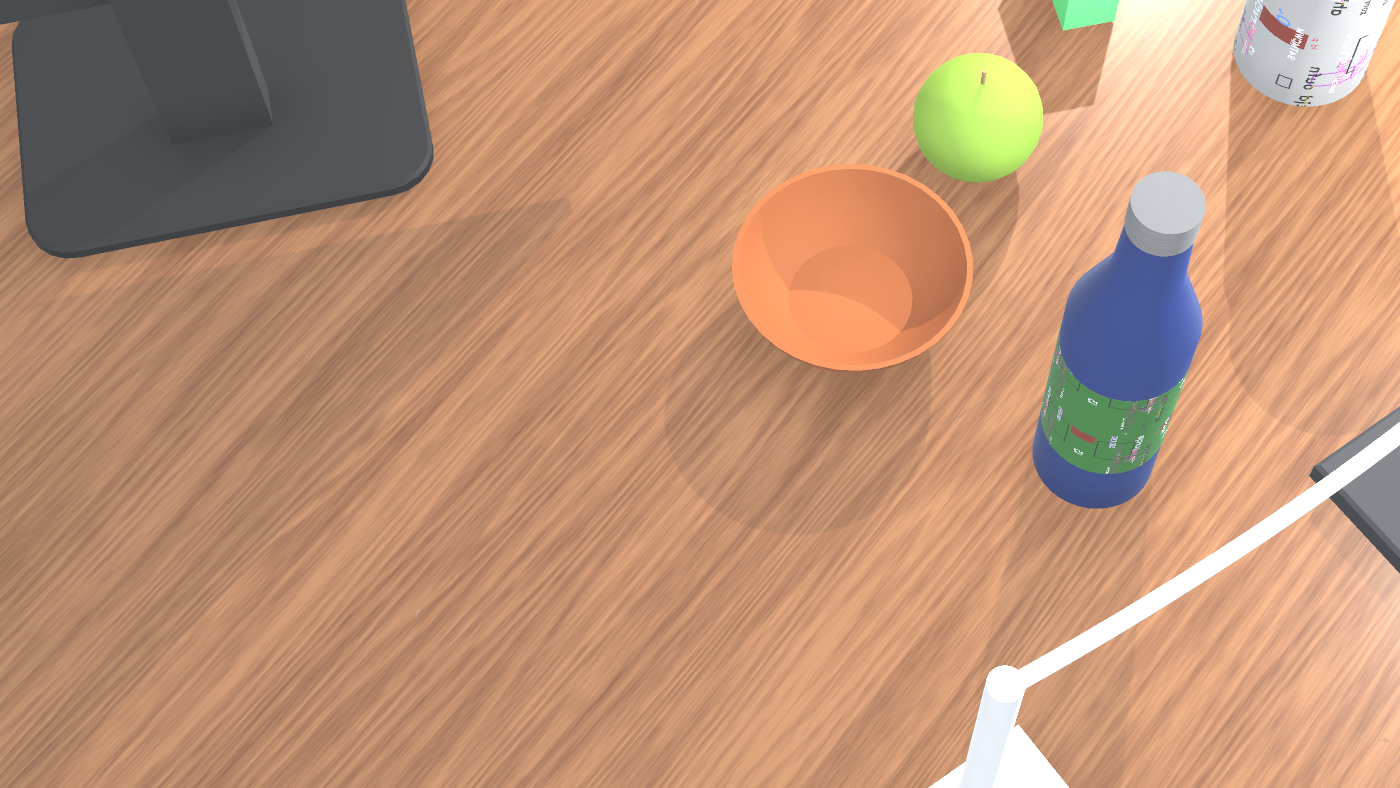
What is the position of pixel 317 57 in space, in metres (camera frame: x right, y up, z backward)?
(-0.212, 0.186, -1.173)

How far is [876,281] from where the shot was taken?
1.101m

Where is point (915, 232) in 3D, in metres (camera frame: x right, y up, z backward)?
(0.112, 0.084, -1.099)

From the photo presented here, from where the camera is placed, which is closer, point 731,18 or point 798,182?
point 798,182

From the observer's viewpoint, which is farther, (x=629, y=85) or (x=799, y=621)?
(x=629, y=85)

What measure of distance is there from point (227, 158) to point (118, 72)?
0.089 metres

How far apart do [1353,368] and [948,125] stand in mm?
239

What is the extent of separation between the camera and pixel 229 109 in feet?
3.715

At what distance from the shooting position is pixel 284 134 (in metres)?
1.149

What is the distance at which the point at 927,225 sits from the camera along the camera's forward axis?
1093 mm

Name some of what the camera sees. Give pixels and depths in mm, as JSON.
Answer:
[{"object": "bowl", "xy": [852, 268], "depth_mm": 1106}]

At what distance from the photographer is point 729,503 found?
41.34 inches

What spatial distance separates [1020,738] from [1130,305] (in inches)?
8.42

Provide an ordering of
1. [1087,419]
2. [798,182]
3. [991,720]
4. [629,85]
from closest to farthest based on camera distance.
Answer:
[991,720] → [1087,419] → [798,182] → [629,85]

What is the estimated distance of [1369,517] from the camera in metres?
1.019

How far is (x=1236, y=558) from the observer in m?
0.833

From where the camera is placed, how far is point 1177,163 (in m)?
1.134

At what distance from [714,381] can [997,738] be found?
0.325m
